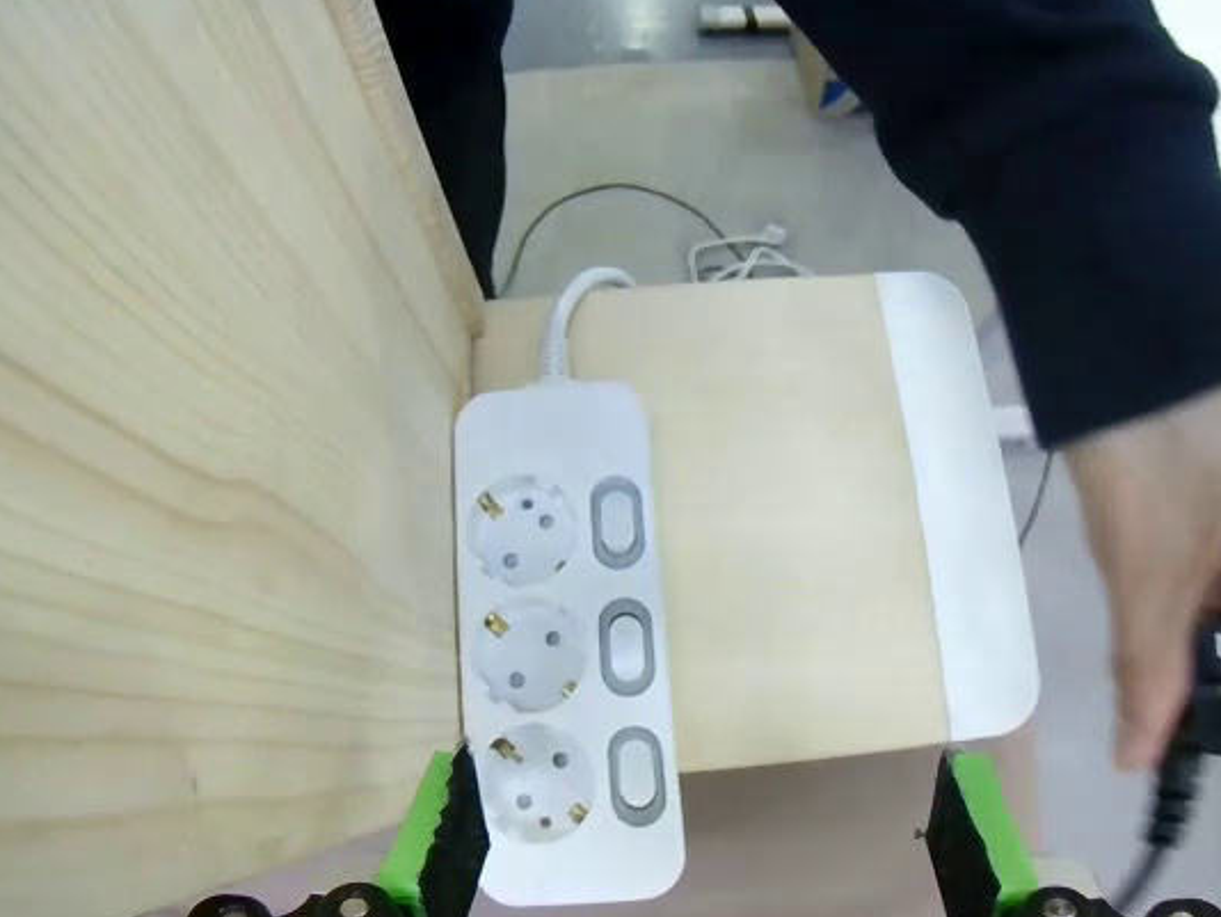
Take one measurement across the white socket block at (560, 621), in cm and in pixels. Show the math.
Actual size ≈ 17.6 cm
Edge pixels: (540, 384), (584, 901)
Size in pixels = √((584 - 540)² + (901 - 384)²) = 519 px
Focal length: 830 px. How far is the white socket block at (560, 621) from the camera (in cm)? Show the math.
Depth = focal length · actual size / size in pixels = 830 · 17.6 / 519 = 28.1 cm
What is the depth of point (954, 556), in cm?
31.3
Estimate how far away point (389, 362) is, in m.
0.213
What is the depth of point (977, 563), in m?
0.312
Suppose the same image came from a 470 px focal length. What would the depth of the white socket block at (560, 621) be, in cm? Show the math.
Depth = focal length · actual size / size in pixels = 470 · 17.6 / 519 = 15.9 cm
